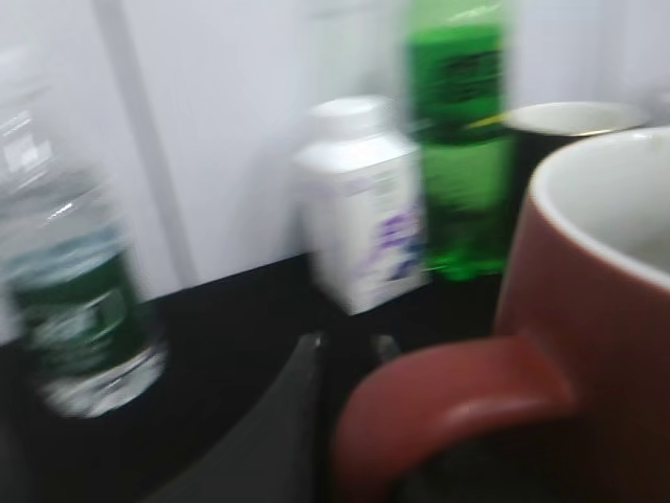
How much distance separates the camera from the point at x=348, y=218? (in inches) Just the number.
11.4

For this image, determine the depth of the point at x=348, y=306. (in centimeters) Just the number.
31.8

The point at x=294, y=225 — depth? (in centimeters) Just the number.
38.0

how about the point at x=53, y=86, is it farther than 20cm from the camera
yes

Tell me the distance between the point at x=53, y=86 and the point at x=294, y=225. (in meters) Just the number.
0.173

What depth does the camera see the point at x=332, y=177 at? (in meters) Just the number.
0.284

